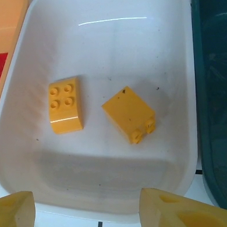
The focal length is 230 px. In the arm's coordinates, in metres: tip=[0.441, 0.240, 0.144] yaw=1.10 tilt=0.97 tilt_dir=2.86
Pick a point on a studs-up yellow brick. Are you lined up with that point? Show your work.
Studs-up yellow brick: at (65, 105)
Spot straight below the gripper: (112, 214)
Error right in the picture ≈ -0.047 m
Error up in the picture ≈ 0.110 m
Picture right, in the arm's axes = (cos(yaw), sin(yaw)) = (cos(1.10), sin(1.10)) = (0.454, 0.891)
Picture up, in the arm's axes = (-sin(yaw), cos(yaw)) = (-0.891, 0.454)
Move = error right × picture right + error up × picture up = -0.047 × (0.454, 0.891) + 0.110 × (-0.891, 0.454) = (-0.119, 0.008) m
Target = tip + move = (0.441, 0.240) + (-0.119, 0.008) = (0.322, 0.248) m
Distance to move = √((-0.119)² + 0.008²) = 0.119 m
Lined up (within 0.02 m)? 0.119 ≥ 0.02, so no
